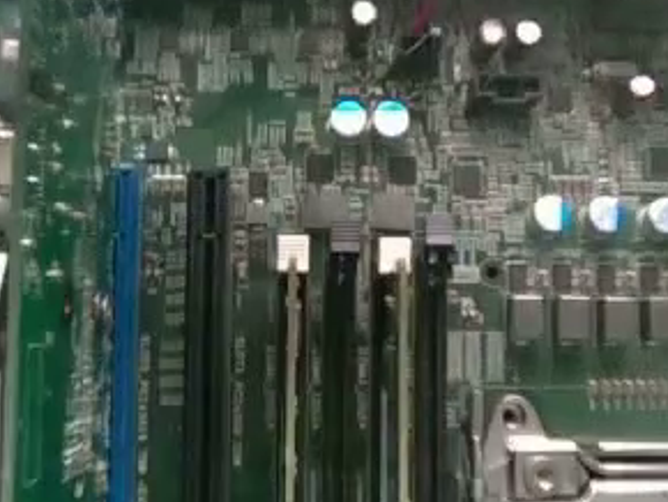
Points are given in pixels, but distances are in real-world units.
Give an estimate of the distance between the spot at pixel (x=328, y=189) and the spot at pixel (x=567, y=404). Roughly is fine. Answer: 7 centimetres
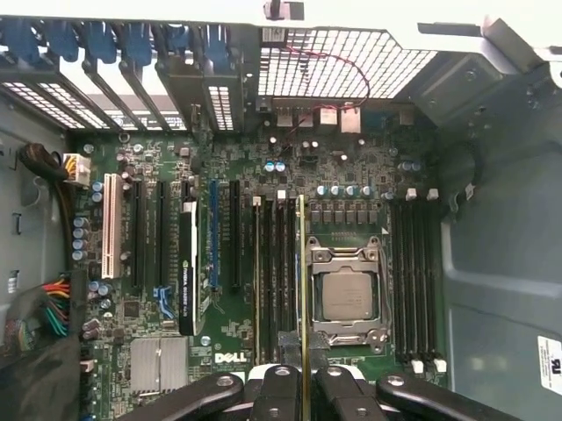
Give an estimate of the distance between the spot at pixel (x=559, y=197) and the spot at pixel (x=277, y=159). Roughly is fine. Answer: 20 centimetres
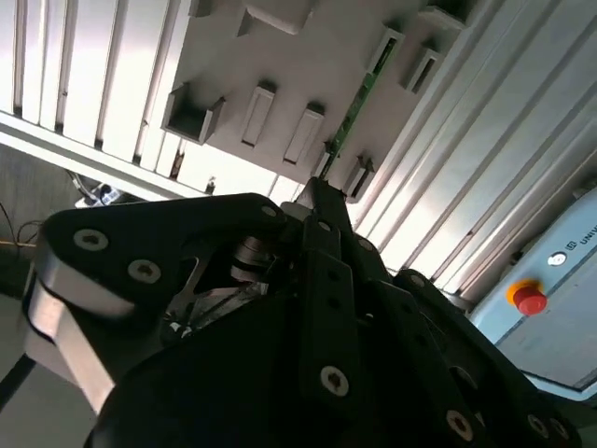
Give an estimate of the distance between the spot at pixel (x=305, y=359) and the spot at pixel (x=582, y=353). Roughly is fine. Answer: 53 centimetres
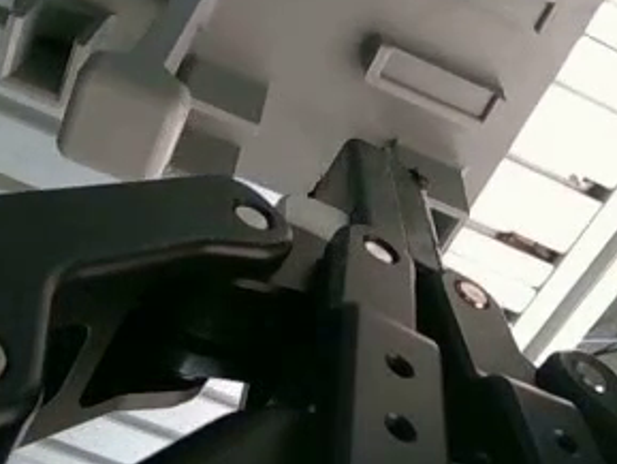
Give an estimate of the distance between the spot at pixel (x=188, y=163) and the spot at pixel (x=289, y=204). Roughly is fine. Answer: 22 centimetres
